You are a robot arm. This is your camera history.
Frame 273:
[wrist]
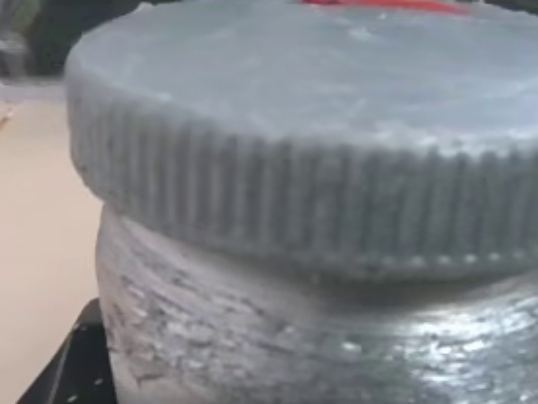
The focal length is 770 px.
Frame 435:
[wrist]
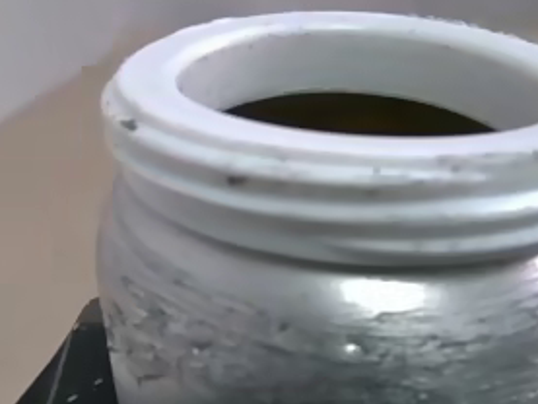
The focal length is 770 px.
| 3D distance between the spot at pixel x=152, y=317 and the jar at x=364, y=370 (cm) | 1.6 |
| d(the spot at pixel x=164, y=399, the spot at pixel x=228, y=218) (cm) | 1.6 |
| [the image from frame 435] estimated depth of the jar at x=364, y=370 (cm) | 5.4 |
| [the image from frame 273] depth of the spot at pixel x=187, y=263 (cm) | 5.5 |
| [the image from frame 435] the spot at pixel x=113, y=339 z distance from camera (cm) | 6.2 |
